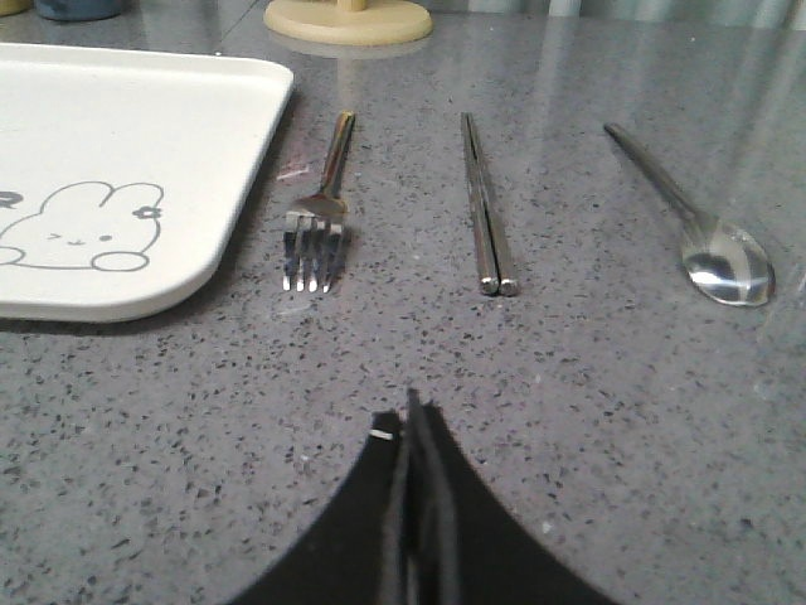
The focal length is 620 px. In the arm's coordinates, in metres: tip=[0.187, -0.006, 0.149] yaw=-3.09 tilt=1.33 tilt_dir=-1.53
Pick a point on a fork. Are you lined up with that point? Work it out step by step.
Fork: pixel (321, 208)
Spot straight below the gripper: (412, 588)
Gap right in the picture ≈ -0.034 m
Gap up in the picture ≈ 0.146 m
Picture right, in the arm's axes = (cos(yaw), sin(yaw)) = (cos(-3.09), sin(-3.09)) = (-0.999, -0.052)
Picture up, in the arm's axes = (-sin(yaw), cos(yaw)) = (0.052, -0.999)
Move = gap right × picture right + gap up × picture up = -0.034 × (-0.999, -0.052) + 0.146 × (0.052, -0.999) = (0.042, -0.144) m
Goal = tip + move = (0.187, -0.006) + (0.042, -0.144) = (0.229, -0.150) m
Distance to move = √(0.042² + (-0.144)²) = 0.150 m
Lined up (within 0.02 m)? 0.150 ≥ 0.02, so no
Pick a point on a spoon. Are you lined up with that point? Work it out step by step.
Spoon: pixel (699, 227)
Spot straight below the gripper: (412, 588)
Gap right in the picture ≈ 0.134 m
Gap up in the picture ≈ 0.170 m
Picture right, in the arm's axes = (cos(yaw), sin(yaw)) = (cos(-3.09), sin(-3.09)) = (-0.999, -0.052)
Picture up, in the arm's axes = (-sin(yaw), cos(yaw)) = (0.052, -0.999)
Move = gap right × picture right + gap up × picture up = 0.134 × (-0.999, -0.052) + 0.170 × (0.052, -0.999) = (-0.125, -0.177) m
Goal = tip + move = (0.187, -0.006) + (-0.125, -0.177) = (0.062, -0.183) m
Distance to move = √((-0.125)² + (-0.177)²) = 0.217 m
Lined up (within 0.02 m)? 0.217 ≥ 0.02, so no
